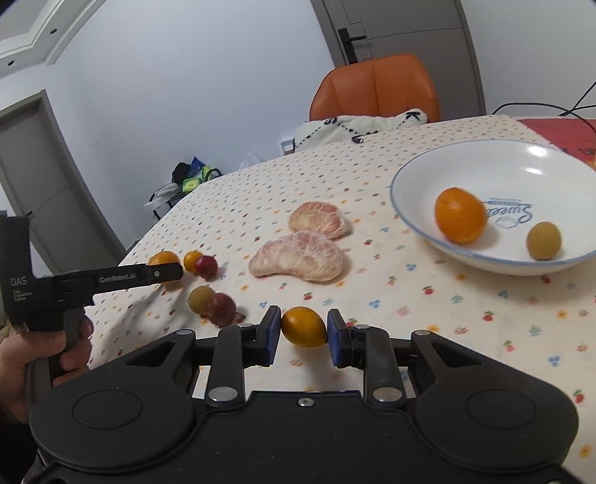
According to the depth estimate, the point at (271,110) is 1680 millimeters from the camera.
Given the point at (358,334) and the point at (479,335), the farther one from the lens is the point at (479,335).
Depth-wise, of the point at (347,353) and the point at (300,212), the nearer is the point at (347,353).
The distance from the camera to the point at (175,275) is 242 millimeters.
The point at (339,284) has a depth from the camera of 210 millimeters.
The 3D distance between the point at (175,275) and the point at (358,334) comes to 198 millimeters.
